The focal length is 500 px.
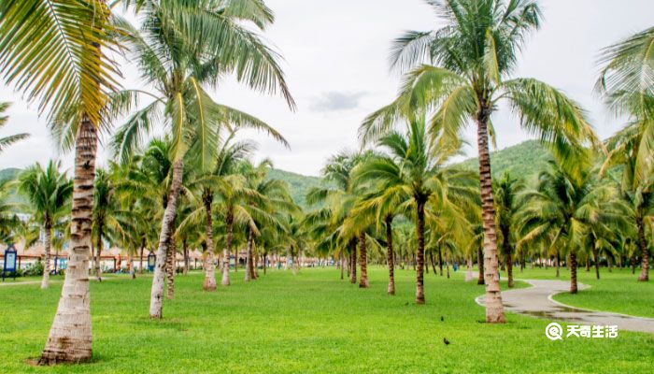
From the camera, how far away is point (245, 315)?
14062 millimetres

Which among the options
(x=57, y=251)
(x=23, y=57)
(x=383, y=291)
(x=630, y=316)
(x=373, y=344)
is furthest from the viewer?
(x=57, y=251)

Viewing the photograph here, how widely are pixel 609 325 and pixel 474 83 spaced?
22.8 ft

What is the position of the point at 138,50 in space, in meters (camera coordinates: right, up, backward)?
(-4.76, 3.46, -12.58)

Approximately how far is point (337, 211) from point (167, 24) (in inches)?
594

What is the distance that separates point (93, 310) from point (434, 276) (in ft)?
129

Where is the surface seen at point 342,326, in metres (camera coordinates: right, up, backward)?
(0.37, -3.31, -11.77)

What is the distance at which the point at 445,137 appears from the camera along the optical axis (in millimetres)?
11320

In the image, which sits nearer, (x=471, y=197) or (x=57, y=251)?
(x=471, y=197)

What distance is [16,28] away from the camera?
12.4 ft

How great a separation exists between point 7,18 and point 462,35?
11.3 metres

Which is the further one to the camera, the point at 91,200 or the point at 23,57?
the point at 91,200

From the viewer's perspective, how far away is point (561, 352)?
849 centimetres

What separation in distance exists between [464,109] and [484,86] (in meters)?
1.34

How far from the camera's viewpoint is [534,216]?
26656mm

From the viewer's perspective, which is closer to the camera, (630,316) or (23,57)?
(23,57)

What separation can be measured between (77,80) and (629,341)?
405 inches

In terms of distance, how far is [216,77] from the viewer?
49.2ft

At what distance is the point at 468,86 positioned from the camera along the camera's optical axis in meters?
12.3

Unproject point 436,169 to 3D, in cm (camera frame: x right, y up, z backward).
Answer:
(397, 63, -1800)

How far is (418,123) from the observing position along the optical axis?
19.1 meters

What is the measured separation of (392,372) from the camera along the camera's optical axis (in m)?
6.91

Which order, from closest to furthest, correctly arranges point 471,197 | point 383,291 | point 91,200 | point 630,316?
point 91,200 → point 630,316 → point 471,197 → point 383,291
